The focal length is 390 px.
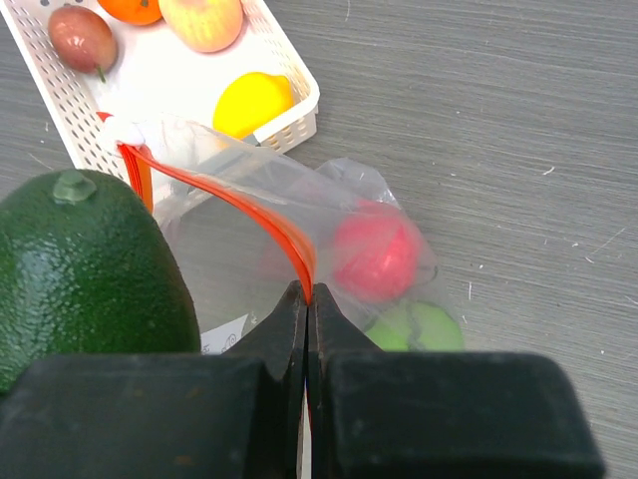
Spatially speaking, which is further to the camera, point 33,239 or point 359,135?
point 359,135

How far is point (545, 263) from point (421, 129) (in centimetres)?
17.2

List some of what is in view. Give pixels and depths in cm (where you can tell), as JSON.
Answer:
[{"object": "brownish-red fruit", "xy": [83, 38], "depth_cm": 38.4}, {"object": "white basket", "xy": [300, 82], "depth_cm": 34.4}, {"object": "orange-red zipper", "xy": [250, 209]}, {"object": "orange fruit", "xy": [135, 9]}, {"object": "red fruit", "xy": [378, 254]}]

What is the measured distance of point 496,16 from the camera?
0.395 meters

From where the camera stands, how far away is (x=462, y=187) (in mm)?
374

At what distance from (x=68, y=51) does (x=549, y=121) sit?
0.478 m

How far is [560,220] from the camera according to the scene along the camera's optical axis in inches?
14.18

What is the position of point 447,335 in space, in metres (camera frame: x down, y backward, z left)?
(0.082, -0.351, -0.120)

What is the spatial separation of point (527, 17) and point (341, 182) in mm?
253

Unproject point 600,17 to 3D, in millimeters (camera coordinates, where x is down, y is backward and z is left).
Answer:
(-223, -383, -283)

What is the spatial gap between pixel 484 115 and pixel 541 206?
103mm

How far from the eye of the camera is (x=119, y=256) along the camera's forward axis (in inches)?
3.19

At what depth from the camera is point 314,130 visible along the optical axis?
383mm

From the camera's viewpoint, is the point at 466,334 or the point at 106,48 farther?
the point at 106,48

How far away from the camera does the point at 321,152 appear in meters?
0.394

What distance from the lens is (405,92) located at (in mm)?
394

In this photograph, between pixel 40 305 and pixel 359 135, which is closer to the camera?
pixel 40 305

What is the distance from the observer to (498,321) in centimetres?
35.3
